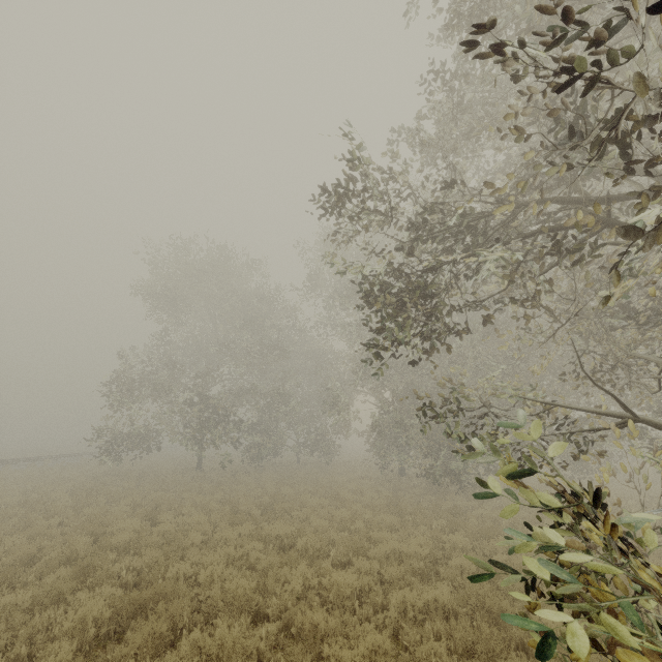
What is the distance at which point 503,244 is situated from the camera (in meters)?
4.95

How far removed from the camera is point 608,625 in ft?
3.96

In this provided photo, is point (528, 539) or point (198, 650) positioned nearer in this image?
point (528, 539)

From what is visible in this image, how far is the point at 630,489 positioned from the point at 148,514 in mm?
23138

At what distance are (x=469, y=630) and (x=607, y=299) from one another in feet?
19.7

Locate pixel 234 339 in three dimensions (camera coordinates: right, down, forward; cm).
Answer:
(-653, 59, 2236)

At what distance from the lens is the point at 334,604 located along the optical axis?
6.54 metres

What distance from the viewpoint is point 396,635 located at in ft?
19.2

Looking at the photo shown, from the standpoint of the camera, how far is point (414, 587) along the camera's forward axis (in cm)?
698

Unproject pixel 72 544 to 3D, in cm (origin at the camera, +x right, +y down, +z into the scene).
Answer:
(-650, 538, 834)

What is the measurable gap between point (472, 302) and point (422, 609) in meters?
5.84

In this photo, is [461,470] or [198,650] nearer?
[198,650]

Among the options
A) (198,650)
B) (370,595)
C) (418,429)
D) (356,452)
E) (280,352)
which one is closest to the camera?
(198,650)

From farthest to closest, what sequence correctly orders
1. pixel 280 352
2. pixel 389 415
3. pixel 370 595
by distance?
pixel 280 352 → pixel 389 415 → pixel 370 595

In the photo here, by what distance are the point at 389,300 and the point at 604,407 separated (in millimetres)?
3339

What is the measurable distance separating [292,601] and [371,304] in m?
5.78

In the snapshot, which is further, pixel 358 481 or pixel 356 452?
pixel 356 452

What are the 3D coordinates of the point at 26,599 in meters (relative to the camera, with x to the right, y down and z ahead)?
(-5.47, 4.82, 5.95)

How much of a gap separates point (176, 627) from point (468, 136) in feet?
38.6

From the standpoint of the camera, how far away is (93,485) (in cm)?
1750

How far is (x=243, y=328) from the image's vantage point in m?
21.2

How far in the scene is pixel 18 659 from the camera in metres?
4.89

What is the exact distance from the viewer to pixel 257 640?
514cm
